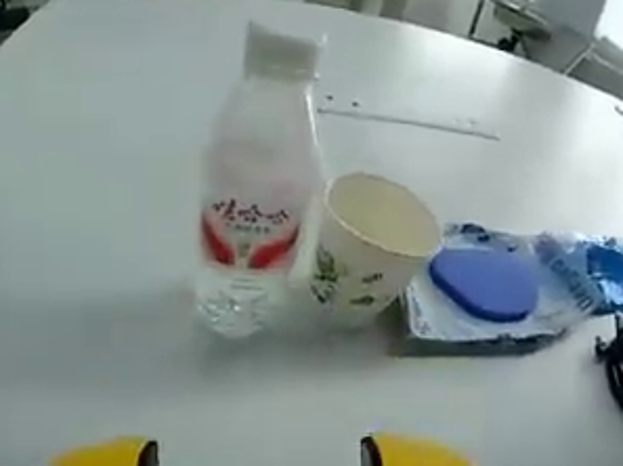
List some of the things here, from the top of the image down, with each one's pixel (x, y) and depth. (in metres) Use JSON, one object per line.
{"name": "clear plastic bottle", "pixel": [263, 164], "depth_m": 0.178}
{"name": "paper cup", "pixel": [376, 236], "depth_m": 0.270}
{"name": "blue oval object", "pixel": [487, 284], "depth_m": 0.312}

